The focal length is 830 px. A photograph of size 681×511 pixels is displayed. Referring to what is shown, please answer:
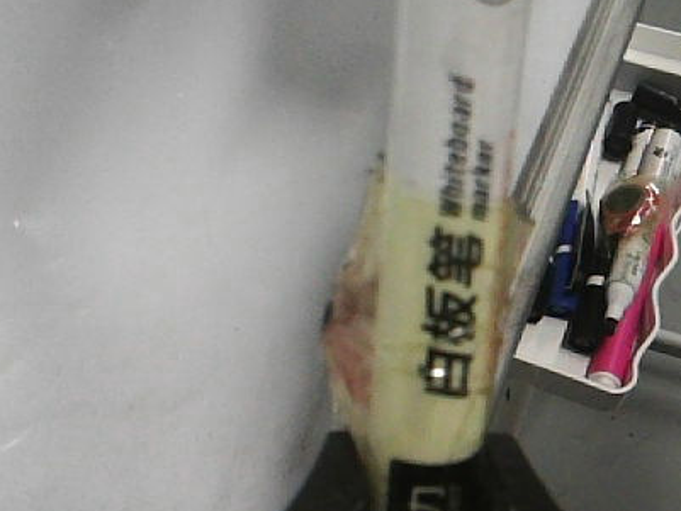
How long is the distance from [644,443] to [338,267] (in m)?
0.89

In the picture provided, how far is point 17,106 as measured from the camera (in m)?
0.16

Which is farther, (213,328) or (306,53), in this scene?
(306,53)

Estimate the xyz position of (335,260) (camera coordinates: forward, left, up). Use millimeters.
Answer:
(192, 1, -1)

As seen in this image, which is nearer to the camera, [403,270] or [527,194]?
[403,270]

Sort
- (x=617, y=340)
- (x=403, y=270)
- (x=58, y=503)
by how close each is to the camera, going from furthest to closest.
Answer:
(x=617, y=340) → (x=58, y=503) → (x=403, y=270)

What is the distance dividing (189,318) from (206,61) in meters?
0.06

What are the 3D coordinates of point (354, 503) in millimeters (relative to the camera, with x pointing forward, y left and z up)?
(92, -2, -27)

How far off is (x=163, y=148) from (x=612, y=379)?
0.863 feet

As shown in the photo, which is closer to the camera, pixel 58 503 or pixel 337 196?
pixel 58 503

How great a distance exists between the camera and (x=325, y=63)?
19.9 centimetres

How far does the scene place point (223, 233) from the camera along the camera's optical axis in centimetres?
17.7

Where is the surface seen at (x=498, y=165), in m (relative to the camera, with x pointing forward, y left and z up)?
(0.087, -0.017, 0.009)

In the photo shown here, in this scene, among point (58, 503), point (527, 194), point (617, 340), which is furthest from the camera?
point (617, 340)

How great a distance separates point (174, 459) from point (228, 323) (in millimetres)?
28

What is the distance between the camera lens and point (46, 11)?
0.534 ft

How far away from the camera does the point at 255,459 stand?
176 millimetres

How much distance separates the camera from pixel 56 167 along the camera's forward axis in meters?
0.16

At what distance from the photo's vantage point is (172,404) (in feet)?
0.55

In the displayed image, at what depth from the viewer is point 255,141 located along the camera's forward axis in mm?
185

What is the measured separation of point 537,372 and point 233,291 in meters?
0.24

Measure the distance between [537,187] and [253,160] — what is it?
9.2 centimetres

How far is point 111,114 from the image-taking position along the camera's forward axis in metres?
0.17
